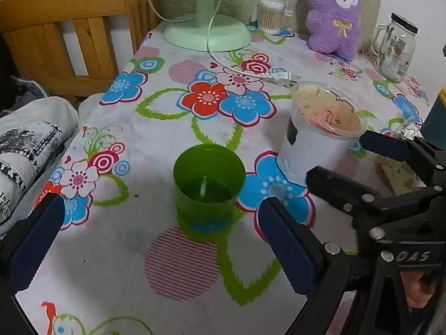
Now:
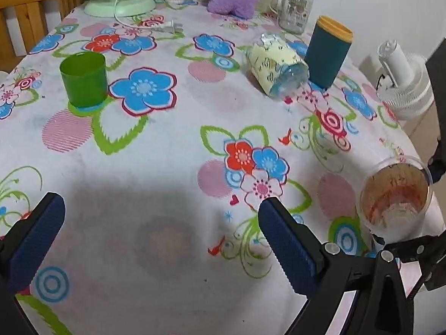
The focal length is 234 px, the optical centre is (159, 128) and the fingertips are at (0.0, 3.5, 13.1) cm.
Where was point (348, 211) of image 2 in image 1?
out of view
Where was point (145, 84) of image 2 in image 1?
[278, 185]
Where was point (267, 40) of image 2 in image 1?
[407, 131]
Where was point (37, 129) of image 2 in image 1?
[134, 256]
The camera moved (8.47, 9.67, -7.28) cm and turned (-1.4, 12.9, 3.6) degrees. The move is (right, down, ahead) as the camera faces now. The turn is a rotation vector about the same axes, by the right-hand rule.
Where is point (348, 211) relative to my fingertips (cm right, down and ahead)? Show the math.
Match in image 1: out of view, so can't triangulate
Estimated depth ≈ 16.6 cm
Right of the camera ≈ 19.0 cm
Down from the camera ≈ 8.3 cm
From the fingertips = (right, down, depth) - fingertips = (19.0, 8.3, 16.6) - (0.0, 3.5, 13.1) = (19.0, 4.8, 3.5) cm
Between the fingers? no
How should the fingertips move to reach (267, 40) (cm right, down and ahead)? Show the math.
Match in image 1: (407, 131)
Lens distortion: too large to triangulate
Estimated depth ≈ 26.3 cm
Right of the camera ≈ 13.8 cm
Down from the camera ≈ -11.3 cm
From the fingertips = (right, down, depth) - fingertips = (13.8, -11.3, 26.3) - (0.0, 3.5, 13.1) = (13.8, -14.8, 13.2) cm
Between the fingers? no
